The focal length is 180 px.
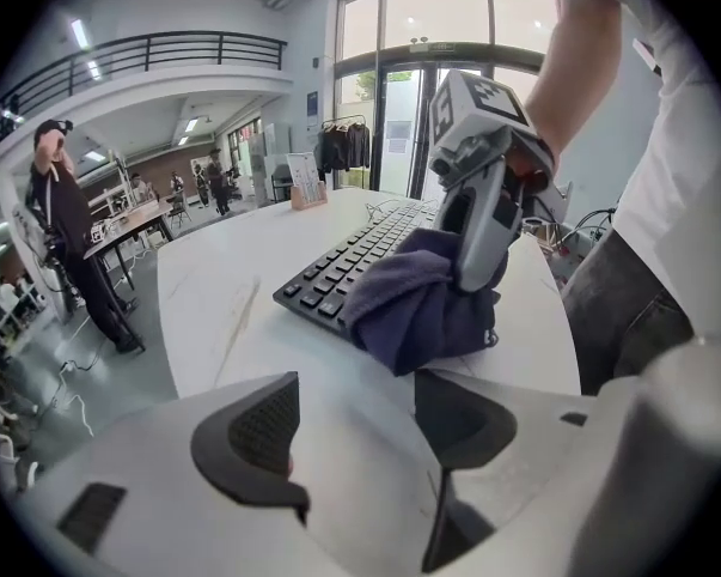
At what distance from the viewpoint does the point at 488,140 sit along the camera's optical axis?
0.098 m

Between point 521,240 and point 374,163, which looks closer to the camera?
point 521,240

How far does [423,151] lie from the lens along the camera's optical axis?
7.328 ft

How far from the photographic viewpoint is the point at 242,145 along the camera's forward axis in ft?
11.349

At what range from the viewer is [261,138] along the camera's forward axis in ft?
9.633

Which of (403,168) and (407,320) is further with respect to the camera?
(403,168)

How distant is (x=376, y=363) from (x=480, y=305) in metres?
0.090

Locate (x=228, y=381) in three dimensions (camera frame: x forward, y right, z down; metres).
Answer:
(0.114, -0.103, 0.074)

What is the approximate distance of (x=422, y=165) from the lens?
2.366 metres

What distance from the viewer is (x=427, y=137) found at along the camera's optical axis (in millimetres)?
2080

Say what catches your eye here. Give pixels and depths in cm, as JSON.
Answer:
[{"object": "white table", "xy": [218, 305], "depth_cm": 17.1}]

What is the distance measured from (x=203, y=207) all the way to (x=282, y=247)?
18.261 ft

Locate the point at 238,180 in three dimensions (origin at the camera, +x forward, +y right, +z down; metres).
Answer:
(3.557, -3.028, -2.698)

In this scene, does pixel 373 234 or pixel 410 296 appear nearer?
pixel 410 296

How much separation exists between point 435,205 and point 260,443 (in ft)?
1.972

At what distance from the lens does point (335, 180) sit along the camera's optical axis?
10.439ft

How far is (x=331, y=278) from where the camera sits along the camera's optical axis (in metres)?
0.168

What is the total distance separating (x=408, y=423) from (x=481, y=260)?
0.120m
